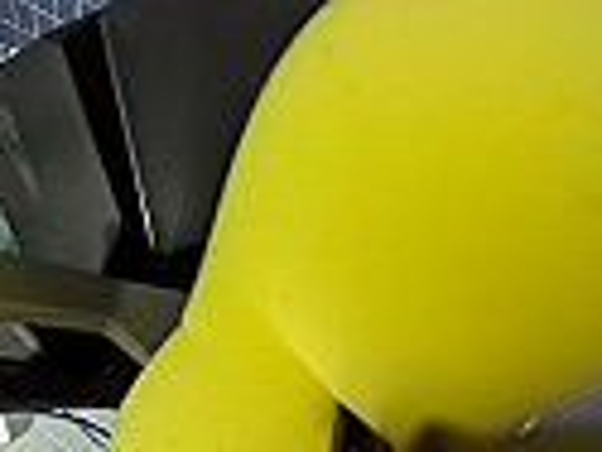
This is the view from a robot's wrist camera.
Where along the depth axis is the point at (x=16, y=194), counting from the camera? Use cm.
Its depth is about 49.9 centimeters.
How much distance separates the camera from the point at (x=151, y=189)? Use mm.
About 431 millimeters.
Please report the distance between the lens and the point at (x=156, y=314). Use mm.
Estimated at 266 millimeters.
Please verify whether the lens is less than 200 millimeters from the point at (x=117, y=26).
no
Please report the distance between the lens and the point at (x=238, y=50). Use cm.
Roughly 33.0 centimeters.
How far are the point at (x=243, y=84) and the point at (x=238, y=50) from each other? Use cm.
They're about 2.6 centimeters apart.
